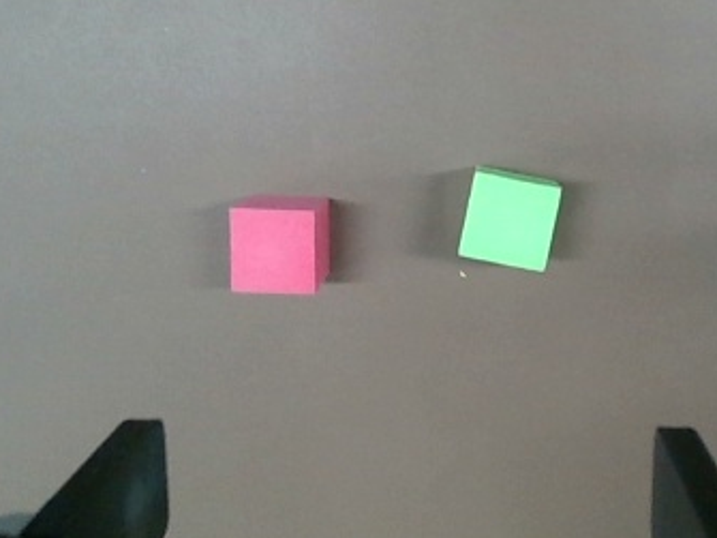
the pink matte foam cube at pixel (277, 234) sideways correction	4.6 inches left
gripper advance to level with the green cube at pixel (510, 213)	15.8 inches
L/R of the green cube at pixel (510, 213) w.r.t. gripper	Right
